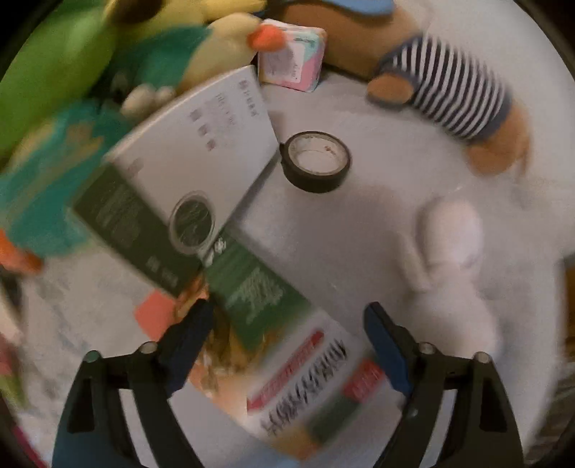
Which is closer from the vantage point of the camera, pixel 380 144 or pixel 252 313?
pixel 252 313

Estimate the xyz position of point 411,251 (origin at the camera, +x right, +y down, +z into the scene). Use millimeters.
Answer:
(86, 6, 137)

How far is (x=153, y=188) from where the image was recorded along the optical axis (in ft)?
0.275

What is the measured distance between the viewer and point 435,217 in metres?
0.135

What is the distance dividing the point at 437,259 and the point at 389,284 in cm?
4.0

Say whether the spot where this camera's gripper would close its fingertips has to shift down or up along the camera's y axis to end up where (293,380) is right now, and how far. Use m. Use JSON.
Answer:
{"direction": "down", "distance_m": 0.041}

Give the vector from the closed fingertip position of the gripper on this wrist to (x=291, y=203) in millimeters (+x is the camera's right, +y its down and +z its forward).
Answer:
(4, -64, 34)

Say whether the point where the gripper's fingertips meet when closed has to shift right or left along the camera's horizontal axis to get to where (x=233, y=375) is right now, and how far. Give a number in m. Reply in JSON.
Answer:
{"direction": "left", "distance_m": 0.030}

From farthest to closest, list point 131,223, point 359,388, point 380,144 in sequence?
point 380,144, point 359,388, point 131,223

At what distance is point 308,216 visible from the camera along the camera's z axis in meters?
0.161

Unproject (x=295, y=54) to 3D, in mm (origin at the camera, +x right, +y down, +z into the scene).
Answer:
(9, -200, 171)

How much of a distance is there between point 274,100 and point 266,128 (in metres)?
0.107

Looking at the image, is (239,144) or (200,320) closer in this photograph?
(200,320)

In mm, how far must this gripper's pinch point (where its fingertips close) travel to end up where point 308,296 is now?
17

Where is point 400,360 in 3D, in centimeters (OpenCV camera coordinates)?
(4.2, 4.3, 6.6)

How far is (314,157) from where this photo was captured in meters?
0.169

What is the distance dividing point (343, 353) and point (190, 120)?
149 mm

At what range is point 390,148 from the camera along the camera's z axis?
0.642ft

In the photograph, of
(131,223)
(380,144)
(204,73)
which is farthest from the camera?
(380,144)

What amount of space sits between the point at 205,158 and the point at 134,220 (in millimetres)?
49

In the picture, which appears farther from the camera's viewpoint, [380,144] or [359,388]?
[380,144]

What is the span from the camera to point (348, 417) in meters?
0.097

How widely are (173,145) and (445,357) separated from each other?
150mm

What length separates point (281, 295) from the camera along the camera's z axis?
0.122 meters

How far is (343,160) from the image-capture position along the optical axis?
0.541ft

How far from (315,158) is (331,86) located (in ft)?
0.521

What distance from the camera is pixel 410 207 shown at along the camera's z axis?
6.71 inches
